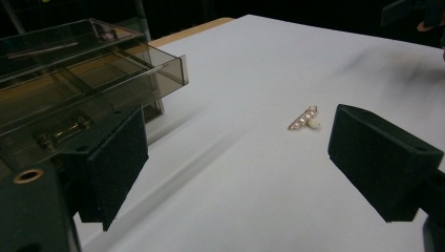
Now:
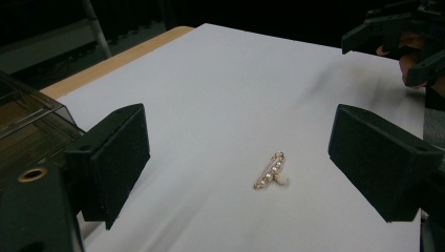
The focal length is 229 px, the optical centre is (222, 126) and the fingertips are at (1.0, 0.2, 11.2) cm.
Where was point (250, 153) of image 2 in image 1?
[286, 105]
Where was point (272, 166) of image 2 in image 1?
[306, 114]
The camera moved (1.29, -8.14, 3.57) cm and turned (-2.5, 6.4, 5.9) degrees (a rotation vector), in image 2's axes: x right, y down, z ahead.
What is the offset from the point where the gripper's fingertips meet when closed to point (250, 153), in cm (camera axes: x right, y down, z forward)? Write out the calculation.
Same point in image 1: (286, 105)
Lens distortion: small
Corrected for the turn = (286, 105) rotated by (2.5, -6.4, -5.9) degrees = (257, 90)
Disparity in y = 90 − 153 = -63 px
Pixels from centre = 90 − 126 = -36 px
Depth = (focal length × move down − pixels from centre × move ahead) / disparity = (229 × (-8.14) − (-36) × 3.57) / (-63) = (-1864.06 − (-128.52)) / (-63) = -1735.54 / (-63) = 27.5 cm
Right of the camera = (x − centre x) × depth / focal length = (250 − 222) × 27.5 / 229 = 3.4 cm
Down from the camera = (y − centre y) × depth / focal length = (153 − 126) × 27.5 / 229 = 3.2 cm
Offset = (right, down, depth) − fingertips = (3.4, 3.2, 27.5) − (1.0, 0.2, 11.2) = (2.4, 3.0, 16.3) cm
Between the fingers? no
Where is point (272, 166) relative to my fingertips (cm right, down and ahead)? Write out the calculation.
Same point in image 1: (306, 114)
Lens distortion: small
Corrected for the turn = (306, 114) rotated by (2.5, -6.4, -5.9) degrees = (276, 97)
Disparity in y = 97 − 166 = -69 px
Pixels from centre = 97 − 126 = -29 px
Depth = (focal length × move down − pixels from centre × move ahead) / disparity = (229 × (-8.14) − (-29) × 3.57) / (-69) = (-1864.06 − (-103.53)) / (-69) = -1760.53 / (-69) = 25.5 cm
Right of the camera = (x − centre x) × depth / focal length = (272 − 222) × 25.5 / 229 = 5.6 cm
Down from the camera = (y − centre y) × depth / focal length = (166 − 126) × 25.5 / 229 = 4.5 cm
Offset = (right, down, depth) − fingertips = (5.6, 4.5, 25.5) − (1.0, 0.2, 11.2) = (4.6, 4.3, 14.3) cm
Between the fingers? no
